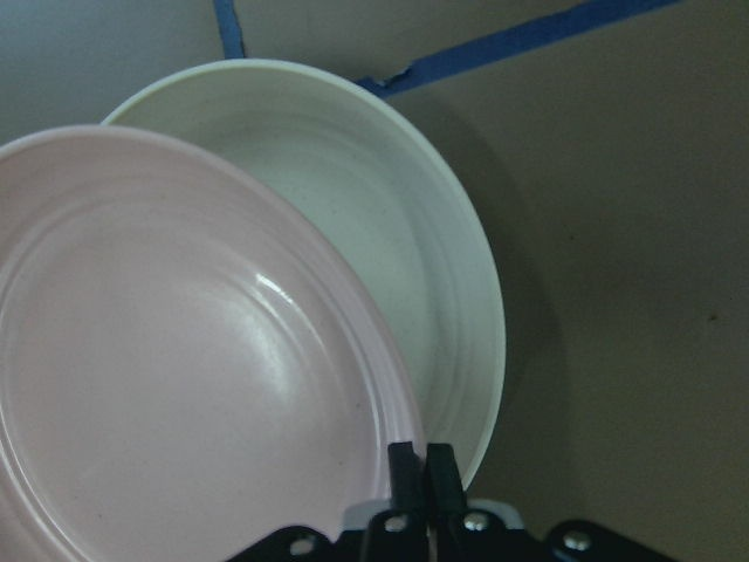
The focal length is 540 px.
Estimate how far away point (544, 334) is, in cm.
19.8
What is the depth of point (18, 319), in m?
0.199
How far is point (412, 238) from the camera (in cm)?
19.8
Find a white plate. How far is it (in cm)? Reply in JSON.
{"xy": [386, 234], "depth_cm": 20.3}
